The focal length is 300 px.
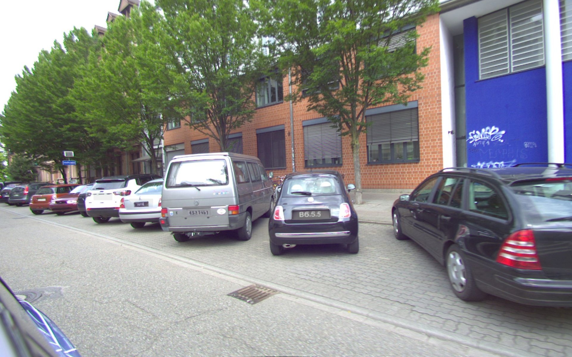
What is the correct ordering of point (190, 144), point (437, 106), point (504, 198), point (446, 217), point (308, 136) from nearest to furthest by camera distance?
point (504, 198)
point (446, 217)
point (437, 106)
point (308, 136)
point (190, 144)

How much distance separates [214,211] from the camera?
602 centimetres

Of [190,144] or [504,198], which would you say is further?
[190,144]

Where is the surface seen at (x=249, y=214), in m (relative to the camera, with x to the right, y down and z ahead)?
(-0.63, 0.71, 5.91)

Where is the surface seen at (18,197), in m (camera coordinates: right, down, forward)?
(-17.75, 1.31, 20.08)

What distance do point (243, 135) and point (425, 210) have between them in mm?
15855

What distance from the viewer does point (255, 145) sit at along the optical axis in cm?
1859

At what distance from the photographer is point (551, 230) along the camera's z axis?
2394 mm

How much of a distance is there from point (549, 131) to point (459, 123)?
3668mm

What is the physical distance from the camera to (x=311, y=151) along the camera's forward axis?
16.0m

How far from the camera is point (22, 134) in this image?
2520cm

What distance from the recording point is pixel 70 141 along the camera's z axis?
87.4 ft

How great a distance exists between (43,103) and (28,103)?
337cm

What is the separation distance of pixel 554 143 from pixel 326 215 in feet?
32.2

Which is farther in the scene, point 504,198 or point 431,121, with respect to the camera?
point 431,121

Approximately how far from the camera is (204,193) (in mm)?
6016

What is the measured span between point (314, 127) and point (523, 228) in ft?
44.8

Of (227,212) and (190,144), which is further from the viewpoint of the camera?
(190,144)

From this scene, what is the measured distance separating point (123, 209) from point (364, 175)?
33.3 ft

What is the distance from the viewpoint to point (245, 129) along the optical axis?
19115 millimetres

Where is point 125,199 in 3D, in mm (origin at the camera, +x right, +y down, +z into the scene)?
(-4281, 585, 8142)

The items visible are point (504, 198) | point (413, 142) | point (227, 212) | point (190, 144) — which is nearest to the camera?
point (504, 198)

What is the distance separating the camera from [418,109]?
12430mm
